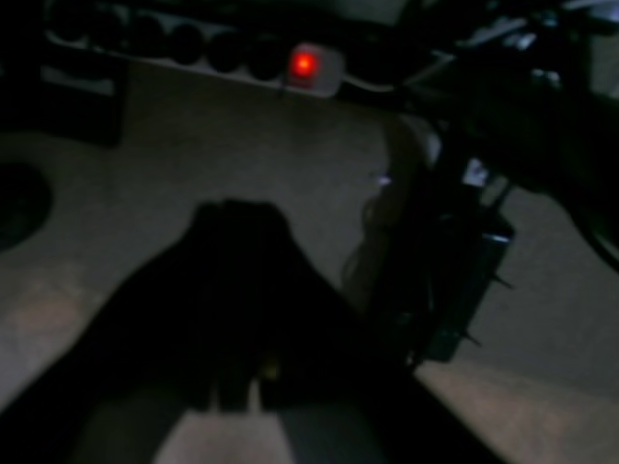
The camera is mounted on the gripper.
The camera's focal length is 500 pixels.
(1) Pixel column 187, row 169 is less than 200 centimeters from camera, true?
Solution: yes
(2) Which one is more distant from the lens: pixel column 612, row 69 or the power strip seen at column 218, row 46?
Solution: pixel column 612, row 69
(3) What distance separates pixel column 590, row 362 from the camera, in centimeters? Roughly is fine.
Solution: 73 centimeters
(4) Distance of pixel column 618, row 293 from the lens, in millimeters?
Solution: 686 millimeters
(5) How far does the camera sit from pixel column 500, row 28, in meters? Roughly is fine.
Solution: 0.50 meters
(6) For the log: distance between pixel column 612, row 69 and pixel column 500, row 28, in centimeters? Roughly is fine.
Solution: 17 centimeters
